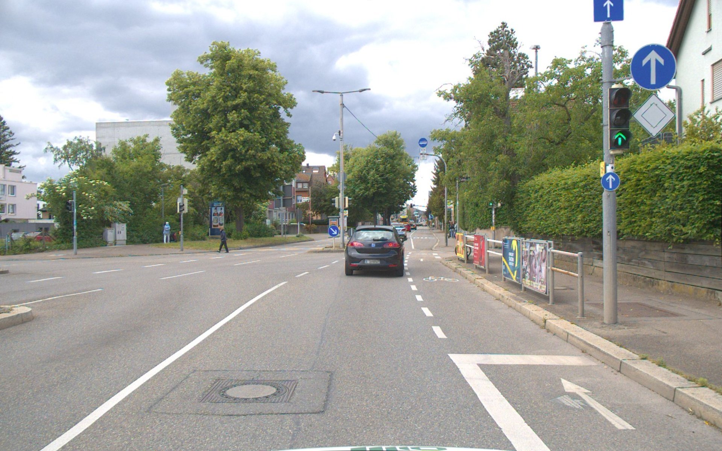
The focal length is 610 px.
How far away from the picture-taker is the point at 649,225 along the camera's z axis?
12.0 m

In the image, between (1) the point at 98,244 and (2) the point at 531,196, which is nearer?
(2) the point at 531,196

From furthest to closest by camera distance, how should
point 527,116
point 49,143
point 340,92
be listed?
point 49,143 → point 340,92 → point 527,116

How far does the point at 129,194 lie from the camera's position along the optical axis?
42.8 m

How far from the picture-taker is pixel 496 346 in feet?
25.4

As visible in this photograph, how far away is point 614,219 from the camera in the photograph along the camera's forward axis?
45.2 feet

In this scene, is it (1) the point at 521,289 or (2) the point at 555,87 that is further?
(2) the point at 555,87

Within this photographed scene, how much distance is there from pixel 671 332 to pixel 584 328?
1083mm

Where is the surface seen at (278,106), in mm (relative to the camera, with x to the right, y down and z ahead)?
(-7114, -8850, 49077)

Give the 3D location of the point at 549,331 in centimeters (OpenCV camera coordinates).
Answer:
(270, 154, 895)

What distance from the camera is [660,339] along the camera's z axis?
748 centimetres

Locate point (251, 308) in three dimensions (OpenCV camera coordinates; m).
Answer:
(-2.05, 1.47, 10.81)

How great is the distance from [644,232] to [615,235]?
272 cm

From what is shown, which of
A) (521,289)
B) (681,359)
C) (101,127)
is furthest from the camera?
(101,127)

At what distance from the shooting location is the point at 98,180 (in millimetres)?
37279

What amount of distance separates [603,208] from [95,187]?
106ft

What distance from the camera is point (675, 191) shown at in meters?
11.0

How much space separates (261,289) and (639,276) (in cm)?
841

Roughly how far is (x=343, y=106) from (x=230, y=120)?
40.8 feet

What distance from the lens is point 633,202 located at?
12597 mm

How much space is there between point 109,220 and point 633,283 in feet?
118

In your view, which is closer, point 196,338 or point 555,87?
point 196,338

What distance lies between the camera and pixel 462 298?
1261 cm
